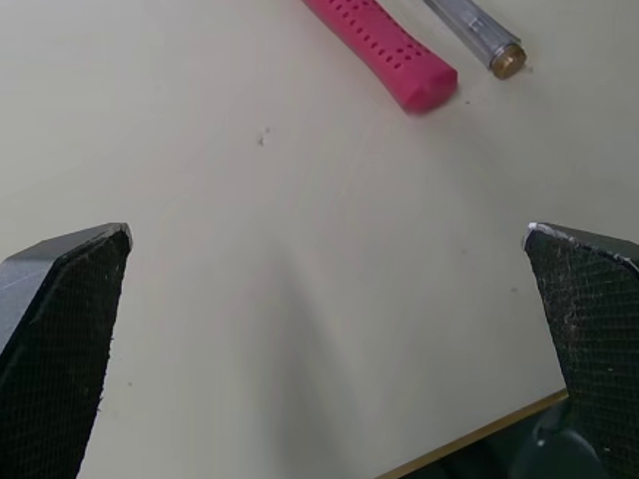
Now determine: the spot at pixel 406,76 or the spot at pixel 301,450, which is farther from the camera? spot at pixel 406,76
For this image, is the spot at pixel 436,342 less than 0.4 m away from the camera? yes
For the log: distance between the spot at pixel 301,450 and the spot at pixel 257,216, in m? 0.073
